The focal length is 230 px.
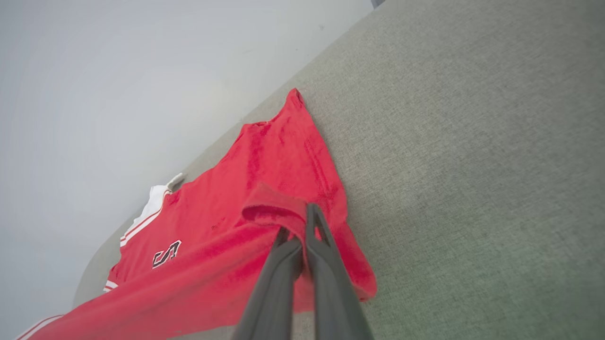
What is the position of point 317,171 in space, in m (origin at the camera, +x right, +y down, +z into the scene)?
(0.013, 0.002, 0.210)

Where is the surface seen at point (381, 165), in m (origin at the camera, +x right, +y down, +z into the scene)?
(0.063, -0.002, 0.186)

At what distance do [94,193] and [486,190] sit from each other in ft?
2.979

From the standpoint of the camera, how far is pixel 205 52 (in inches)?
18.29

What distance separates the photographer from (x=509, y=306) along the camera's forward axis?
0.112m

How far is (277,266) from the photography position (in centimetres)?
7.0

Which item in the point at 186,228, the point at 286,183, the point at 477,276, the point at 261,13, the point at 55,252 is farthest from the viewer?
the point at 55,252

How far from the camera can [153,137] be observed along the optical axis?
58.0 cm

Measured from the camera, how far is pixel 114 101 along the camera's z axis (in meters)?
0.493

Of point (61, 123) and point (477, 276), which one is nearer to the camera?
point (477, 276)

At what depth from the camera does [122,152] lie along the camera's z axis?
0.589m

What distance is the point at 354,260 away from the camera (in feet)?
0.520

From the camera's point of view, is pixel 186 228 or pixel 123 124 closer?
pixel 186 228

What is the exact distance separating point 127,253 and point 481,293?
0.474 metres

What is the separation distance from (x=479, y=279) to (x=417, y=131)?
107mm

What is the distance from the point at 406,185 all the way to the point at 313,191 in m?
0.074

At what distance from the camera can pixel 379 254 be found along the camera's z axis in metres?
0.158

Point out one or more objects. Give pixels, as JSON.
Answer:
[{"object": "garment", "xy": [264, 188]}]
